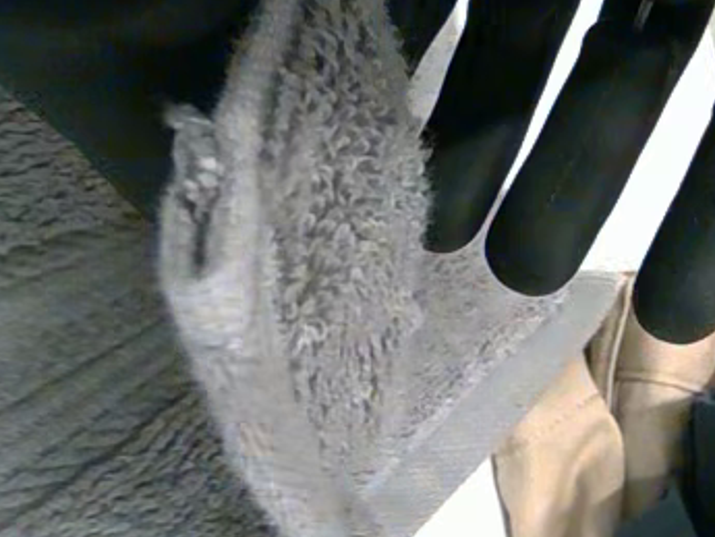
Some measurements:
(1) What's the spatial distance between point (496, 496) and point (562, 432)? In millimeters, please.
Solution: That's roughly 28 mm.
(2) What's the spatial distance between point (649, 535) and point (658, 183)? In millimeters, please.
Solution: That's roughly 240 mm.
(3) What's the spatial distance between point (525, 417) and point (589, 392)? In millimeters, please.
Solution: That's roughly 25 mm.
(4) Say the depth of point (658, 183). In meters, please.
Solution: That's 0.41 m.
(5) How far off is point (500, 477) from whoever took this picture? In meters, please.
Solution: The camera is 0.24 m from point (500, 477).
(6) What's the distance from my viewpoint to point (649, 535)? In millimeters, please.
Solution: Close to 211 mm.
